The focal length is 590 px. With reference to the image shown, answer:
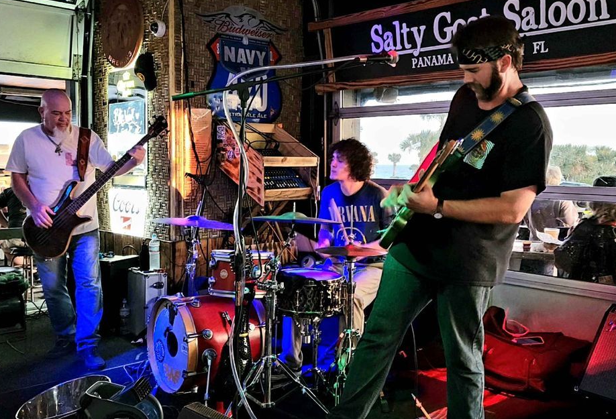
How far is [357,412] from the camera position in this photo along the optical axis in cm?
246

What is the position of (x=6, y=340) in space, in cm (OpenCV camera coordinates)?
(-248, 108, 483)

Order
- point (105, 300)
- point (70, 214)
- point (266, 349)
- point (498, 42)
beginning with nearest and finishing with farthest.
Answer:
point (498, 42)
point (266, 349)
point (70, 214)
point (105, 300)

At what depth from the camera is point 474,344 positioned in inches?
93.6

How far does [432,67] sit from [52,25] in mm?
3720

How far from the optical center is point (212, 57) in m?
5.33

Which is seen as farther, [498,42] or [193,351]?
[193,351]

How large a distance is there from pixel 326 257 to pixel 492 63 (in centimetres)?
285

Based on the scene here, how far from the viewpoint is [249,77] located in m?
5.57

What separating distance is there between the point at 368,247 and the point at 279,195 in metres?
1.92

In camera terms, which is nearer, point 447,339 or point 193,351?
point 447,339

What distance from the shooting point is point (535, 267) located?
459 centimetres

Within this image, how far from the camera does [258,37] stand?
5.66 meters

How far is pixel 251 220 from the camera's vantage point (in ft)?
9.85

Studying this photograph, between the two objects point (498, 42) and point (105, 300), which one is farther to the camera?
point (105, 300)

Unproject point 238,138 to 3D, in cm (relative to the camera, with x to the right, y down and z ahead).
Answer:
(-31, -32, 264)

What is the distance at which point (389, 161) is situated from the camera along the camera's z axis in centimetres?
552

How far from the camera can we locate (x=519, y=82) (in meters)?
2.37

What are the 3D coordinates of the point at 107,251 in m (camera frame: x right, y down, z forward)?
(-2.04, 0.42, 6.00)

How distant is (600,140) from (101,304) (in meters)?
3.87

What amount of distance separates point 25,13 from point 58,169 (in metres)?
2.25

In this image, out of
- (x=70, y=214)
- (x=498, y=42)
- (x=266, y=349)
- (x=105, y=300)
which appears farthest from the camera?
(x=105, y=300)

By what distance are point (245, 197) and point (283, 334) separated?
4.83 feet
